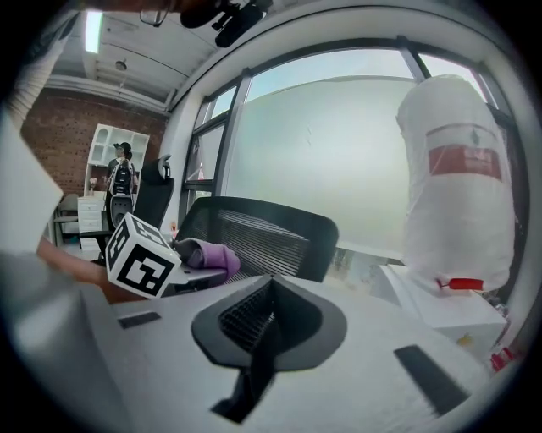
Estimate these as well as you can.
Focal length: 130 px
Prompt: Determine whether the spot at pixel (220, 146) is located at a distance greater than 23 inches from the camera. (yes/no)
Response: yes

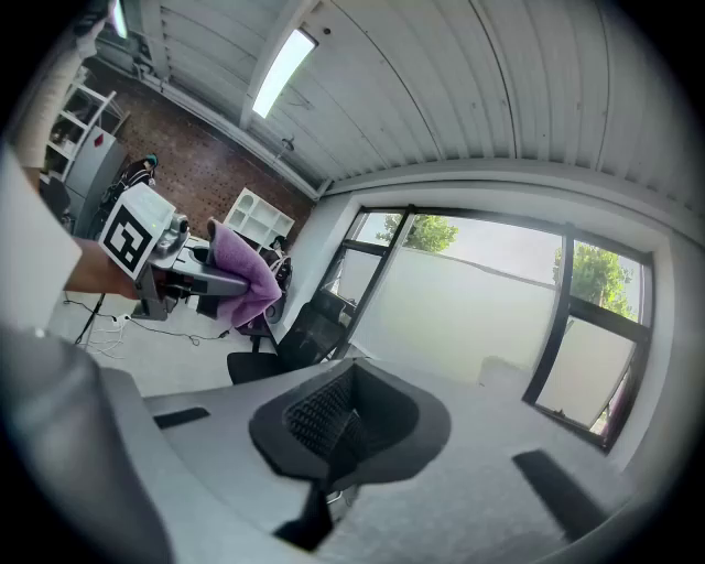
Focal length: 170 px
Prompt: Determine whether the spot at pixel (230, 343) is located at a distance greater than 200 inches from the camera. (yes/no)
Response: no

